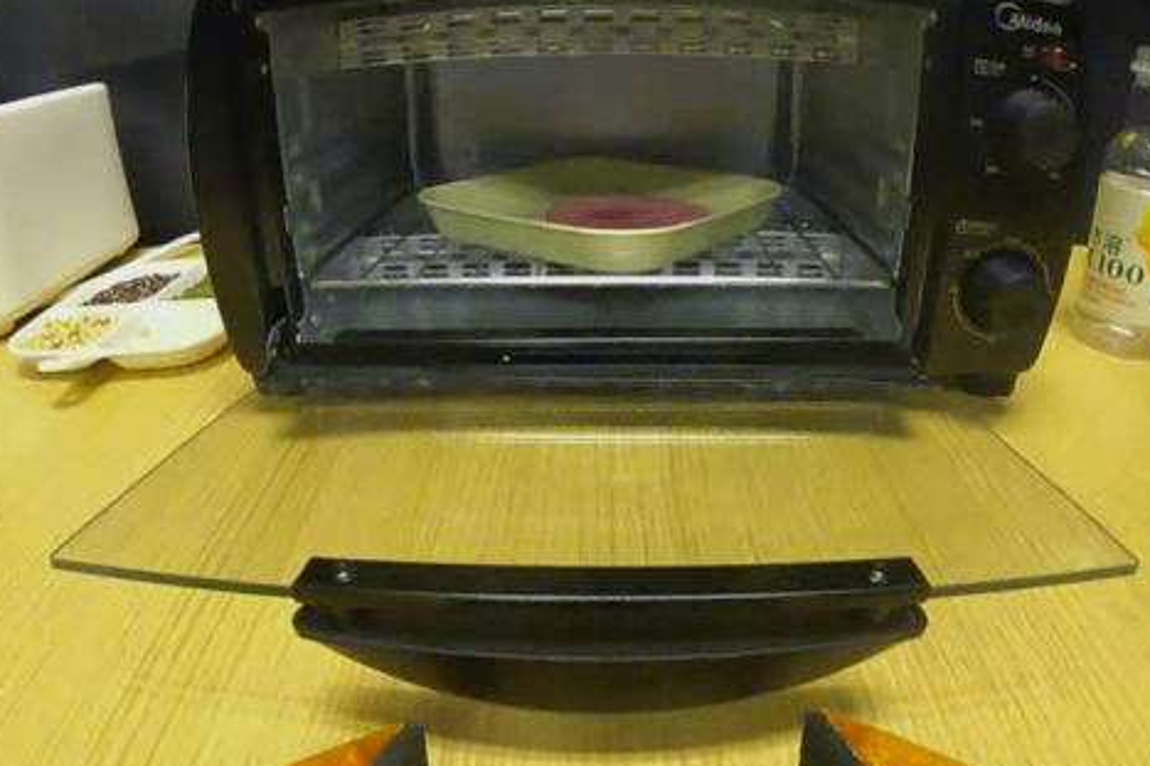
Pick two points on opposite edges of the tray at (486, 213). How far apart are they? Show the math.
True span ≈ 15.4 cm
Edges: (429, 215), (769, 215)
Span in pixels = 769 − 429 = 340 px
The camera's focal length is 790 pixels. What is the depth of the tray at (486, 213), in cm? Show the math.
Depth = focal length × true span ÷ span in pixels = 790 × 15.4 ÷ 340 = 35.8 cm
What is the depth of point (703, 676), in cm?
14.9
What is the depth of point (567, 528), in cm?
24.5
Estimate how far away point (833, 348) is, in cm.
29.2
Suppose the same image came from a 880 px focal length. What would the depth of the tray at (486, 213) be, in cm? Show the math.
Depth = focal length × true span ÷ span in pixels = 880 × 15.4 ÷ 340 = 39.9 cm
